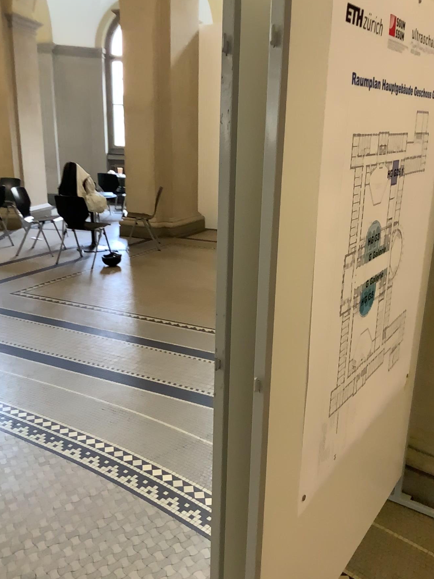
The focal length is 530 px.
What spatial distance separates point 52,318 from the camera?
173 inches

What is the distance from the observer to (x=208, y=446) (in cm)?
263

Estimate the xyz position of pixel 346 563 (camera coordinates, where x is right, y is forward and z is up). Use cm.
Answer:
(45, 185, -96)

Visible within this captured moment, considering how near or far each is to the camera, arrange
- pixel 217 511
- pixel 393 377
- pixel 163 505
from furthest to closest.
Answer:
pixel 163 505, pixel 393 377, pixel 217 511

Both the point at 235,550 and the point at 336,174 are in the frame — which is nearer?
the point at 336,174

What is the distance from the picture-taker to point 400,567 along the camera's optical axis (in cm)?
192

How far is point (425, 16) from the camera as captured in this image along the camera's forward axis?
4.69ft

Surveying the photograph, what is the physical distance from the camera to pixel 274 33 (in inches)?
32.7

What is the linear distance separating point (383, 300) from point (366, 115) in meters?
0.58

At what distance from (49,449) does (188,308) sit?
7.37 ft

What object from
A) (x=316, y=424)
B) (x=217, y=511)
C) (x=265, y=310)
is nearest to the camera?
(x=265, y=310)

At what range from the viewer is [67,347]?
12.5 ft

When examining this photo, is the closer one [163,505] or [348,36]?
[348,36]

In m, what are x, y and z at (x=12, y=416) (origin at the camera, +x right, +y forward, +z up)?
(-1.12, 2.88, -0.70)

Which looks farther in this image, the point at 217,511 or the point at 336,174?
the point at 217,511

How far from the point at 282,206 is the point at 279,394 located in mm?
392

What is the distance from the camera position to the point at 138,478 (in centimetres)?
237

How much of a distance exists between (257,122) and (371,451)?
4.06 ft

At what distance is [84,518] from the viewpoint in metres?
2.13

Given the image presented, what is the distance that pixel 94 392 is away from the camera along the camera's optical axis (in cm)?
317

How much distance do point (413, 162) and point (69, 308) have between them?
3.63 metres

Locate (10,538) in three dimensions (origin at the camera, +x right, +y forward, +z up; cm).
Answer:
(-80, 203, -96)

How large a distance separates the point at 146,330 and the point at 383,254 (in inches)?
115
